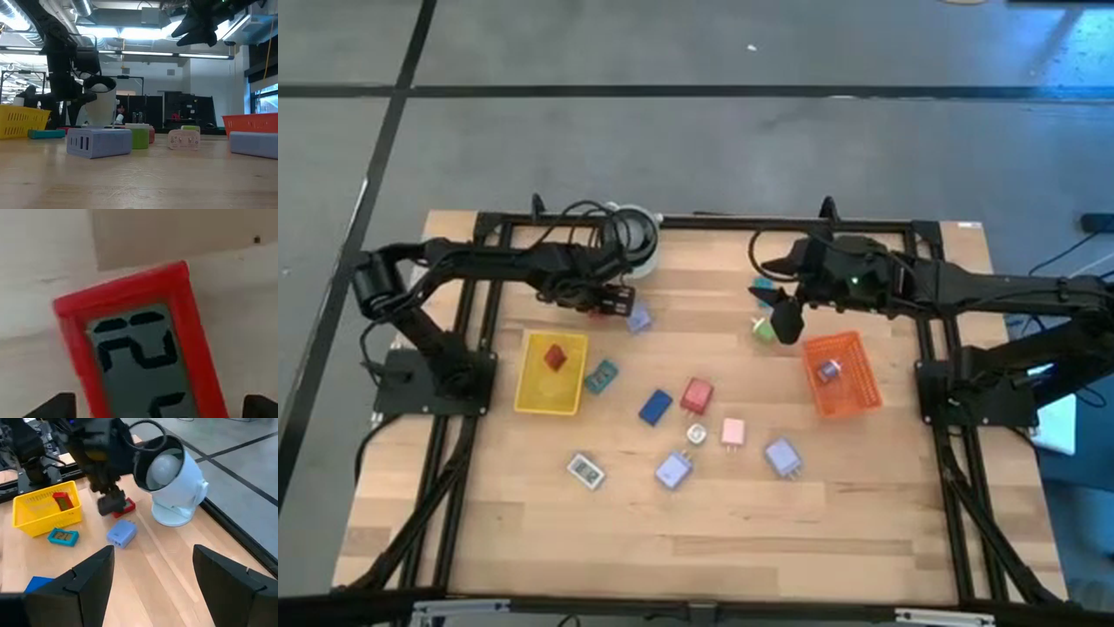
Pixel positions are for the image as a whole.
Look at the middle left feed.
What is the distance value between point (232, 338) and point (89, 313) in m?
0.04

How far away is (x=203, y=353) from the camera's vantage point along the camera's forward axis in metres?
0.11

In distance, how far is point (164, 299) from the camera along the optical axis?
113 millimetres

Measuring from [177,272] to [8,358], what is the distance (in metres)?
0.05

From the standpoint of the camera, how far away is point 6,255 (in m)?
0.12

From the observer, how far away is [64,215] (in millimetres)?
125

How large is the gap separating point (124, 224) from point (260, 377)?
59 mm

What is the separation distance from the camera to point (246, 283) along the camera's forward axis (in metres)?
0.13

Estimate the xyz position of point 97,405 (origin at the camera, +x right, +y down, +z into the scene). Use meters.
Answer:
(-0.011, 0.024, 0.113)

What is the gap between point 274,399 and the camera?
0.425ft

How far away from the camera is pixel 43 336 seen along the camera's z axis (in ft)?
0.41

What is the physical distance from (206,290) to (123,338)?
0.099 feet

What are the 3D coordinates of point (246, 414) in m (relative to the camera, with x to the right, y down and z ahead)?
(0.025, 0.024, 0.103)

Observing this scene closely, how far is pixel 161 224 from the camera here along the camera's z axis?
127mm

